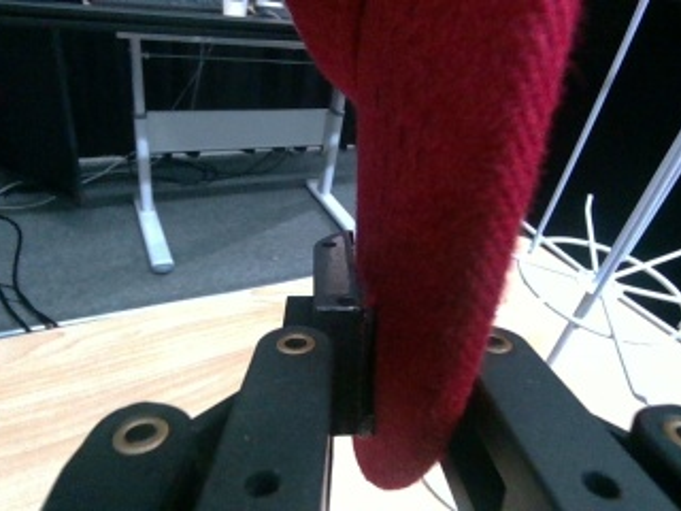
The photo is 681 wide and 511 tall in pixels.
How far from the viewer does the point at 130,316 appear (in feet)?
1.566

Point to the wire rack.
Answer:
[658,192]

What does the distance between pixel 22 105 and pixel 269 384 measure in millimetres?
1714

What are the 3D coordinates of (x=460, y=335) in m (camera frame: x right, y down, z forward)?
(0.017, 0.011, 0.065)

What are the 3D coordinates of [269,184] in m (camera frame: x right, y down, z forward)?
(-0.329, -0.328, 2.114)

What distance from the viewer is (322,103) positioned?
7.091 feet

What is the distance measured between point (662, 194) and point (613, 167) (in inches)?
39.13

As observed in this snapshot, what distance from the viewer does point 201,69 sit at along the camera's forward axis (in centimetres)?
179.7

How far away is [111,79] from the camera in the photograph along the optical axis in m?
1.830

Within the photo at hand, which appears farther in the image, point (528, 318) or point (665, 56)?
point (665, 56)

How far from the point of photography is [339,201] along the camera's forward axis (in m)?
2.091

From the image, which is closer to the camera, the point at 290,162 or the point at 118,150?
the point at 118,150

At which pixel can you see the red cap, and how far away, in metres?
(452, 213), 0.059 metres

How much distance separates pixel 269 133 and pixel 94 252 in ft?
2.522

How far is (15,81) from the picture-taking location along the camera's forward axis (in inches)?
53.01

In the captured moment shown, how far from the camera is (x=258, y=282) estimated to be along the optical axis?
1.522m

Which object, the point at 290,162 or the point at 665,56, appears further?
the point at 290,162

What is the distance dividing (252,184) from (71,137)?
2.730ft

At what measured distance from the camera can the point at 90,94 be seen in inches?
71.91
